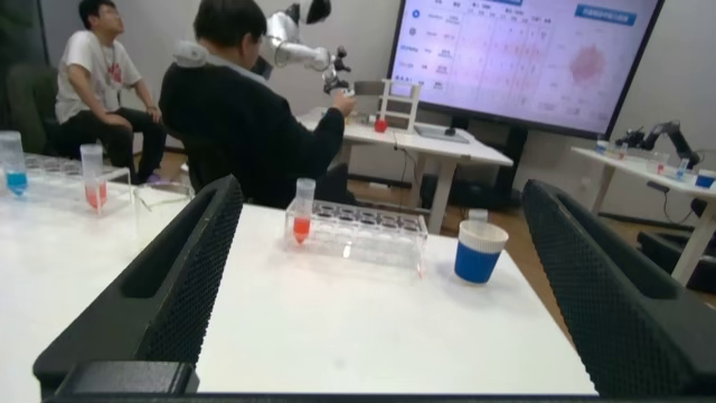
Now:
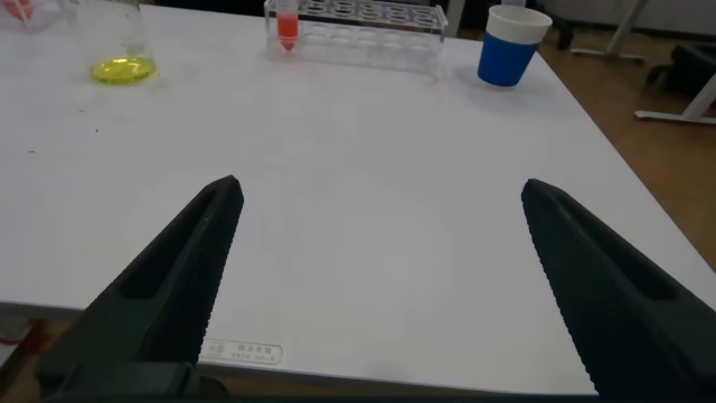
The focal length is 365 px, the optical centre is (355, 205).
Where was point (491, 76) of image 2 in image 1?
[465, 275]
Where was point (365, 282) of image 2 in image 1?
out of view
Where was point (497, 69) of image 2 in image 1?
[469, 270]
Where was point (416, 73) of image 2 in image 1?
[404, 267]
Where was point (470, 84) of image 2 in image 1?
[448, 279]
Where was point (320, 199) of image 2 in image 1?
[317, 387]
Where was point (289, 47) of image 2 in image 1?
[300, 241]
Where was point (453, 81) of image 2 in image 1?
[434, 276]
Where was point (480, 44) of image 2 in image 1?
[455, 246]
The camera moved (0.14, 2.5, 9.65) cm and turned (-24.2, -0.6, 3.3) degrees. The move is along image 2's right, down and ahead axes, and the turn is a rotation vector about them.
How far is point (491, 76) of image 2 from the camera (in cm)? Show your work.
In image 1: (465, 275)
Lens distortion: small
Without the rotation = (465, 275) rotated by (24.2, 0.6, -3.3) degrees = (470, 112)
Disparity in y = 112 - 76 = 36 px
Pixels from centre = 112 - 205 = -93 px
Depth = (focal length * move down - pixels from centre * move ahead) / disparity = (365 * 2.5 - (-93) * 9.65) / 36 = (912.5 - (-897.45)) / 36 = 1809.95 / 36 = 50.3 cm
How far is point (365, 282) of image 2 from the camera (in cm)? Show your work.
In image 1: out of view, so can't triangulate
Estimated depth: about 26.3 cm
